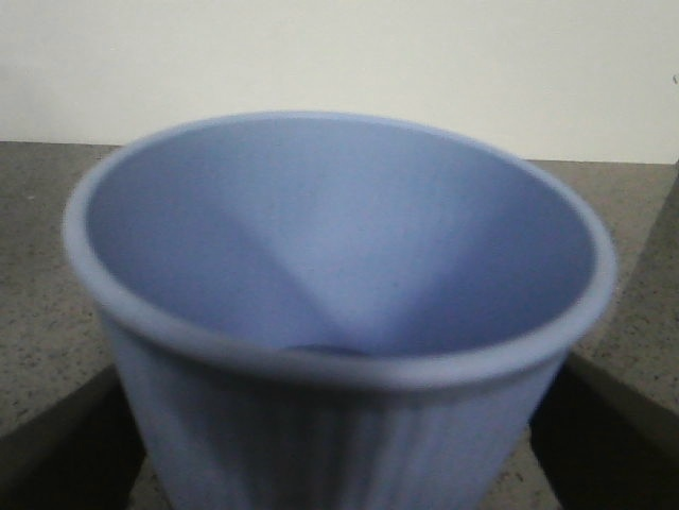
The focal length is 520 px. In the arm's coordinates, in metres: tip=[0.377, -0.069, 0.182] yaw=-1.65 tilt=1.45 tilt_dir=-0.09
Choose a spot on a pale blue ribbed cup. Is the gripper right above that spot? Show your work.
Pale blue ribbed cup: at (345, 302)
Going straight down, the gripper lands at: (346, 384)
Offset right in the picture ≈ 0.000 m
Offset up in the picture ≈ 0.018 m
Picture right, in the arm's axes = (cos(yaw), sin(yaw)) = (cos(-1.65), sin(-1.65)) = (-0.079, -0.997)
Picture up, in the arm's axes = (-sin(yaw), cos(yaw)) = (0.997, -0.079)
Move = offset right * picture right + offset up * picture up = 0.000 * (-0.079, -0.997) + 0.018 * (0.997, -0.079) = (0.018, -0.001) m
Goal = tip + move = (0.377, -0.069) + (0.018, -0.001) = (0.395, -0.070) m
Length of the move = sqrt(0.018^2 + (-0.001)^2) = 0.018 m
Lined up (within 0.02 m)? 0.018 < 0.02, so yes
